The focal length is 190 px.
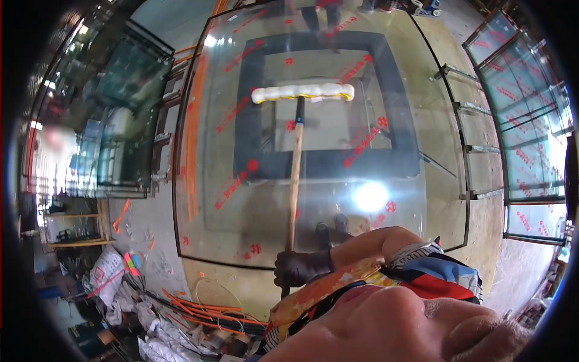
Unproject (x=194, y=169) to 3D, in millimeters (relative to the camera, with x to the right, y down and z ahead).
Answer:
(-893, -80, 1432)

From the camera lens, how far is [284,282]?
0.412 m

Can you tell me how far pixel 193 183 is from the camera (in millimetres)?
1408

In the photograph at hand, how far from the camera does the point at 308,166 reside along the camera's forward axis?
2.255ft

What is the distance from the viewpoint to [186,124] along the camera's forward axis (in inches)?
56.45

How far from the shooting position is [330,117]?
104.6cm

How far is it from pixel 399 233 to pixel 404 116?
1.568 ft

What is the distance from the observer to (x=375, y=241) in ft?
1.151

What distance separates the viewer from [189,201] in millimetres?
1389

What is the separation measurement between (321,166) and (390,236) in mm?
377

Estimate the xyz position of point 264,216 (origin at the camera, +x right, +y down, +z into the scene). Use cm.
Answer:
(-22.7, 26.3, 124.2)

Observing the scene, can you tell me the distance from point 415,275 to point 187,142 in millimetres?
1761

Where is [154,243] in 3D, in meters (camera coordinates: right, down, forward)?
(-1.508, 0.692, 1.434)

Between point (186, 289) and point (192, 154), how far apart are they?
130.1cm

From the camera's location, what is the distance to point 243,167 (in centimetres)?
66.0

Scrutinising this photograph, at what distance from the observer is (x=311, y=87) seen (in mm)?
586
